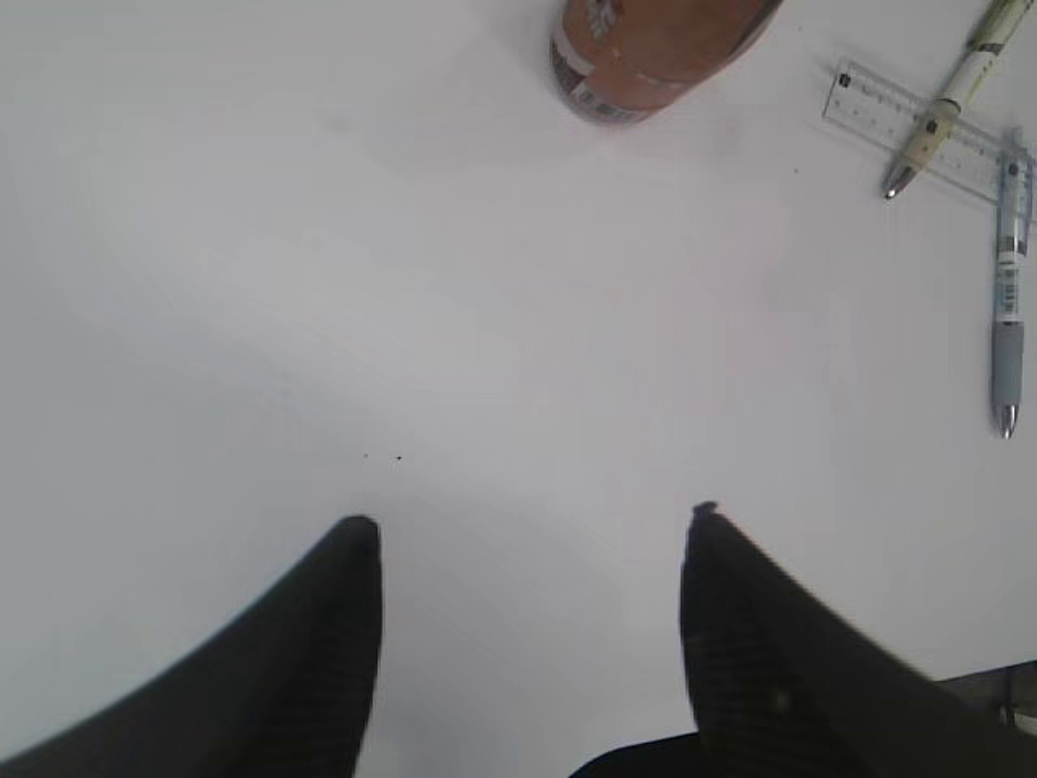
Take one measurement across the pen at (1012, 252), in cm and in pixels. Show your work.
Physical size ≈ 13.8 cm
Edges: (1001, 434), (1019, 145)
Apparent size = √((1019 - 1001)² + (434 - 145)²) = 290 px
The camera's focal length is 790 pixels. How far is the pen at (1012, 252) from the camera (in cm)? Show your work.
Distance from the camera = focal length × physical size / apparent size = 790 × 13.8 / 290 = 37.6 cm
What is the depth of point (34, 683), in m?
0.271
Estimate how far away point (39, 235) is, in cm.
26.9
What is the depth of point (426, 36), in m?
0.304
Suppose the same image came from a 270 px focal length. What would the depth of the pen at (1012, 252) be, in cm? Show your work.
Distance from the camera = focal length × physical size / apparent size = 270 × 13.8 / 290 = 12.8 cm
